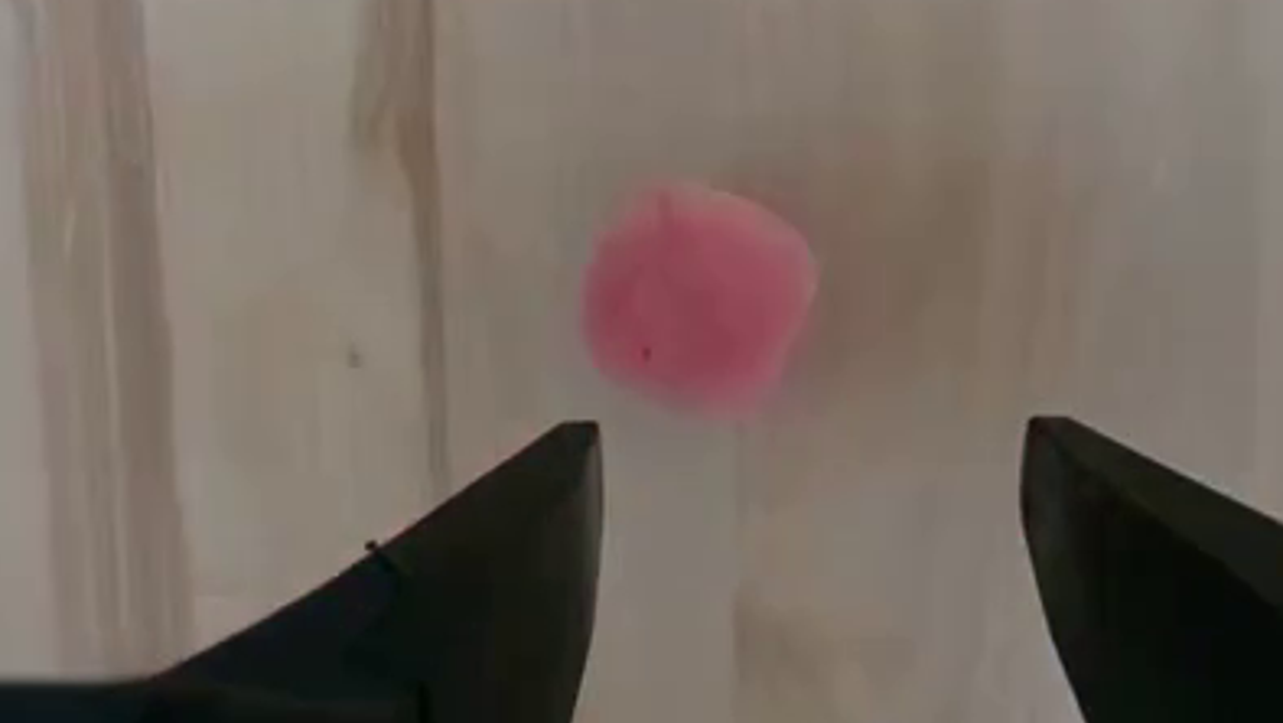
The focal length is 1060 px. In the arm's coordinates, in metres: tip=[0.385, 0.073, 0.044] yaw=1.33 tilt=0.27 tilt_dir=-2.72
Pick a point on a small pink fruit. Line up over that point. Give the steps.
Small pink fruit: at (701, 297)
Where the gripper would land: (835, 360)
Offset right in the picture ≈ -0.018 m
Offset up in the picture ≈ 0.011 m
Picture right, in the arm's axes = (cos(yaw), sin(yaw)) = (cos(1.33), sin(1.33)) = (0.238, 0.971)
Picture up, in the arm's axes = (-sin(yaw), cos(yaw)) = (-0.971, 0.238)
Move = offset right × picture right + offset up × picture up = -0.018 × (0.238, 0.971) + 0.011 × (-0.971, 0.238) = (-0.015, -0.015) m
New position = tip + move = (0.385, 0.073) + (-0.015, -0.015) = (0.370, 0.058) m
Length of the move = √((-0.015)² + (-0.015)²) = 0.021 m
Lined up before the move (within 0.02 m)? 0.021 ≥ 0.02, so no
